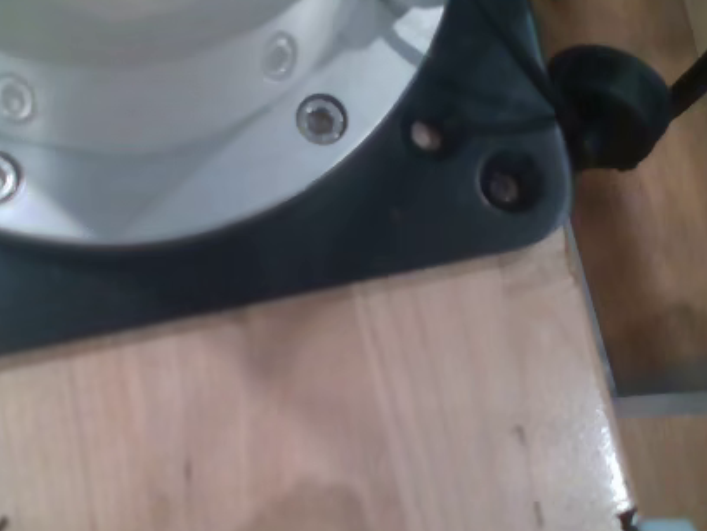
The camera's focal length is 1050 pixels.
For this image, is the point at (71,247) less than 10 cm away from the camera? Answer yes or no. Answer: no
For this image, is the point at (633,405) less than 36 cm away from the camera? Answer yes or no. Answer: no
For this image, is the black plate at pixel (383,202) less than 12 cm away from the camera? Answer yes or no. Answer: no
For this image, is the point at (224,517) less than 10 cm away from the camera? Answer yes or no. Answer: no
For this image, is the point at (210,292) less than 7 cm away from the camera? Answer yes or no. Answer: no
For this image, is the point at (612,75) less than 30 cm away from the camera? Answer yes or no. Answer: yes
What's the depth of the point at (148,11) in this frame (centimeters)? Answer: about 9.0 cm
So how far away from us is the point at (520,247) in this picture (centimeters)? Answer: about 19.3 cm
